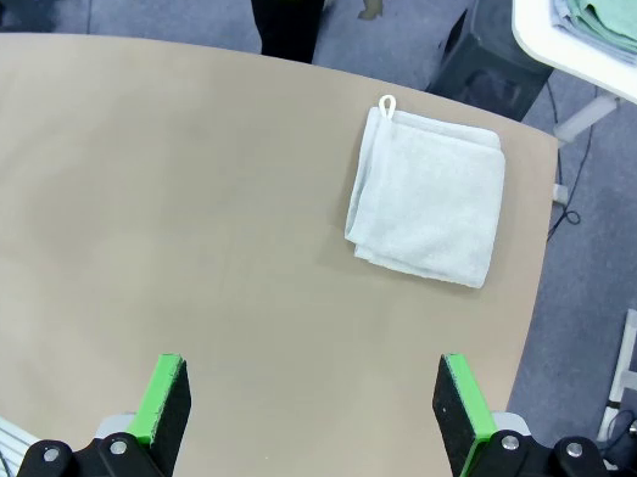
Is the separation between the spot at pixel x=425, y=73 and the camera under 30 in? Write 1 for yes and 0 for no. 0
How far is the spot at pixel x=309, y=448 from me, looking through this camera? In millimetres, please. 492 mm from the camera.
